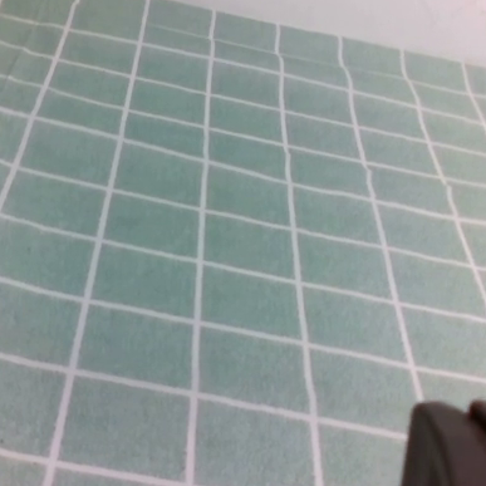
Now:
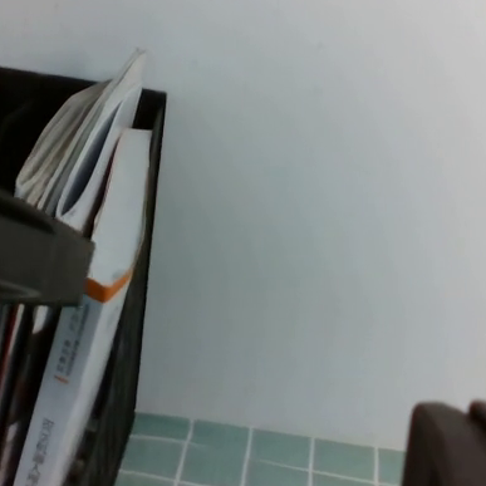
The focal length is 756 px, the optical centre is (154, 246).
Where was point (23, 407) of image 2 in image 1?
out of view
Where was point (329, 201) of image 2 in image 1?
out of view
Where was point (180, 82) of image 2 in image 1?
out of view
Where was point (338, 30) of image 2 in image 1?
out of view
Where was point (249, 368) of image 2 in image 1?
out of view
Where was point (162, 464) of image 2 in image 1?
out of view
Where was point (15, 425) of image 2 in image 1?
out of view
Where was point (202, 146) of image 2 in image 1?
out of view
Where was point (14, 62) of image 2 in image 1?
out of view
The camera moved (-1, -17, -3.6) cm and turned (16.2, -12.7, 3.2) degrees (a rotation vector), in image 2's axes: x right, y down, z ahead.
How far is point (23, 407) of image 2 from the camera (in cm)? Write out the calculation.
In image 1: out of view, so can't triangulate
Depth by eye ≈ 33.6 cm
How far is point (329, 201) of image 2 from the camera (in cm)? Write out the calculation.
In image 1: out of view, so can't triangulate
Depth by eye ≈ 50.5 cm
